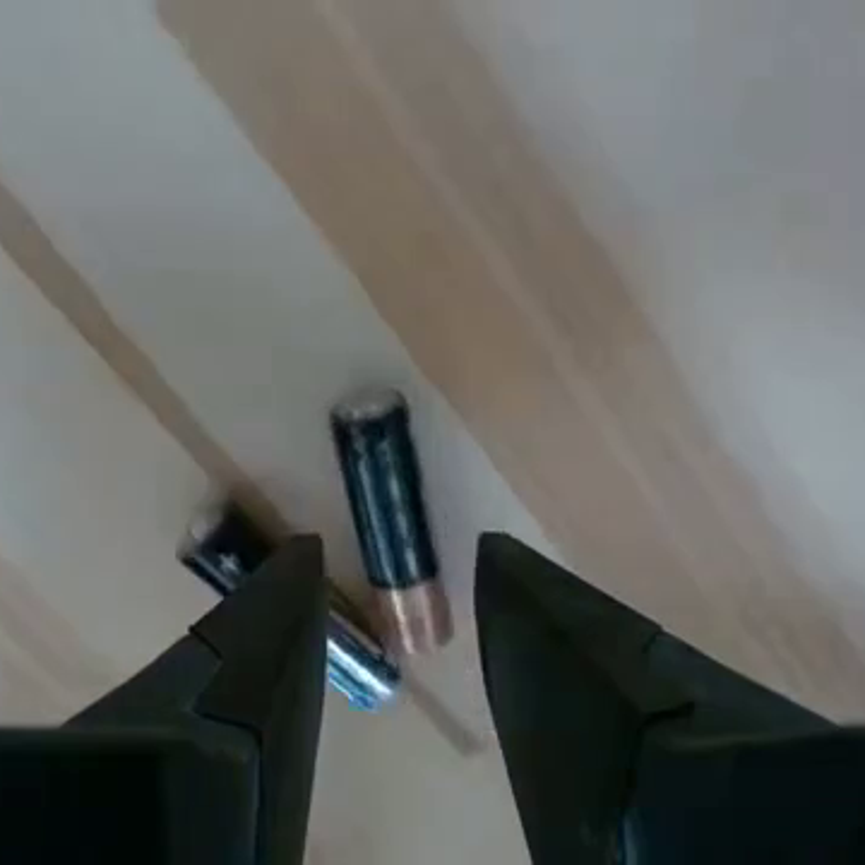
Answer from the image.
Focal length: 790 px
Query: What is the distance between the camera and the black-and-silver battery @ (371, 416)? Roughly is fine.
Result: 13 cm
